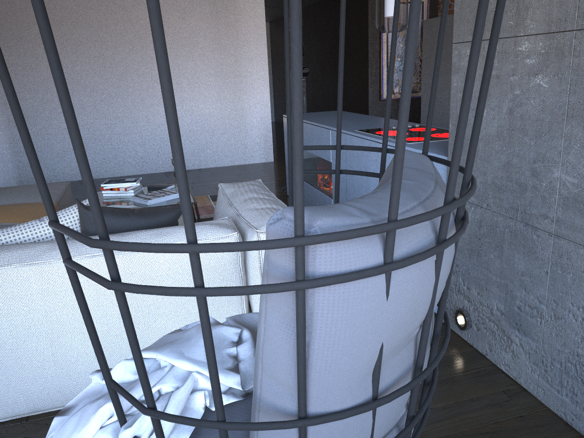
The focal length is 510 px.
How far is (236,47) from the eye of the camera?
681 centimetres

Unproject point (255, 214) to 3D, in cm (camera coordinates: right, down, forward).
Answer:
(-16, -4, 227)

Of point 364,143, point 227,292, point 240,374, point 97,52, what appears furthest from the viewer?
point 97,52

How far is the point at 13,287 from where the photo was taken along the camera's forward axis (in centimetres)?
184

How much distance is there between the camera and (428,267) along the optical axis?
0.70 metres

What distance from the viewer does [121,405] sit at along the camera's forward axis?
0.81 m

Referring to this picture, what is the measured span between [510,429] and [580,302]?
521mm

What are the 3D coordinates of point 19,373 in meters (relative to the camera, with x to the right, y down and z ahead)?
(-1.03, 0.57, 1.90)

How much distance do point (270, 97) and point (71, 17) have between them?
7.17m

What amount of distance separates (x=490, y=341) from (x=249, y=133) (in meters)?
5.48

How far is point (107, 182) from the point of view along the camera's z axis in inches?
154

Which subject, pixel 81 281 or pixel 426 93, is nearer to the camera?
pixel 81 281

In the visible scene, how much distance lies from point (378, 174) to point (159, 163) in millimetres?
6163

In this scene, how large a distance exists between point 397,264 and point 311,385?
0.20 m

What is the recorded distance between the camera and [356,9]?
7.56 m

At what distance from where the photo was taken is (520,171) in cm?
188

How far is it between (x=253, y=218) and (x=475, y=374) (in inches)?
45.4

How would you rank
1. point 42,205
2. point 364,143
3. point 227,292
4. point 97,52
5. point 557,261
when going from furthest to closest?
point 97,52 > point 42,205 > point 364,143 > point 557,261 > point 227,292

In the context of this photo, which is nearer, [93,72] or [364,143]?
[364,143]

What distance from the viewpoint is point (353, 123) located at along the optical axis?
3.96m

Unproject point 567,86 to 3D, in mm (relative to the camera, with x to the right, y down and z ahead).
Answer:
(888, -438, 1629)

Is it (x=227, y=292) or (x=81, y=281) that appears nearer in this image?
(x=227, y=292)

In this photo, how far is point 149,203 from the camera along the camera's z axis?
3.55 meters
